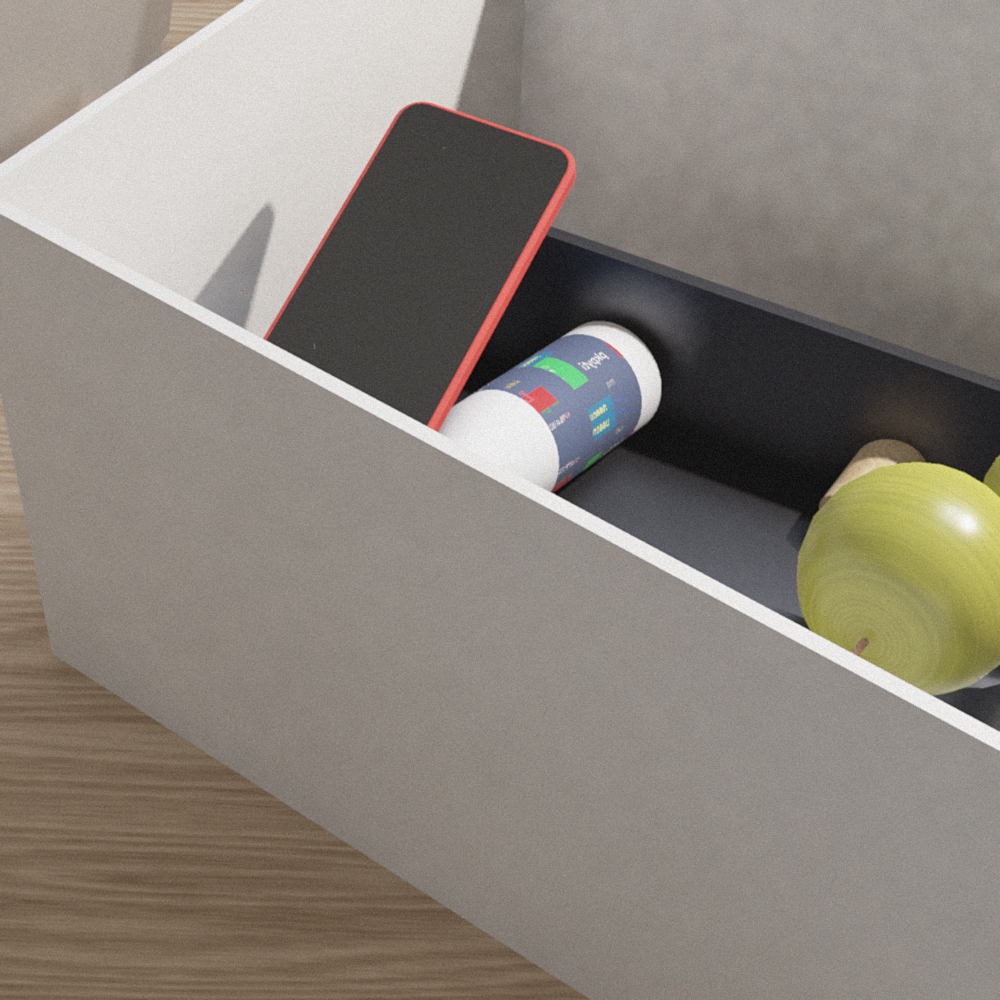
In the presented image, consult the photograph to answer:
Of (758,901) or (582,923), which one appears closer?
(758,901)

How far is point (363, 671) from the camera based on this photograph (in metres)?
0.65

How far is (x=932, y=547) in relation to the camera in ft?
1.90

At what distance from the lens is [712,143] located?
83.1 cm

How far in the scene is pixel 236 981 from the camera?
2.249 feet

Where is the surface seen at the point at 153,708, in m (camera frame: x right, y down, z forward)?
(-0.127, 0.077, 0.754)

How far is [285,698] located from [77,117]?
201mm

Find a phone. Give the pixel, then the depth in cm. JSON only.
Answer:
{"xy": [424, 258], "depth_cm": 69.3}

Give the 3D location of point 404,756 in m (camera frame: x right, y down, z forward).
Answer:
(-0.031, 0.083, 0.662)

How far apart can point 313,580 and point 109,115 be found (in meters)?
0.16

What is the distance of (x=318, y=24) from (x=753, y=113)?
18.3 centimetres

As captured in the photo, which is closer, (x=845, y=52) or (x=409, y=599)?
(x=409, y=599)

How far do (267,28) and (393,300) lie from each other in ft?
0.35

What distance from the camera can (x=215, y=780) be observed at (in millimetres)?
741

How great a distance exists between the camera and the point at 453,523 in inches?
22.34

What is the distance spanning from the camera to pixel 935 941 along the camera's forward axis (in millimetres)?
548

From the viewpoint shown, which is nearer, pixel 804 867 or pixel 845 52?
pixel 804 867

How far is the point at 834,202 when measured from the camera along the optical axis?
2.659ft
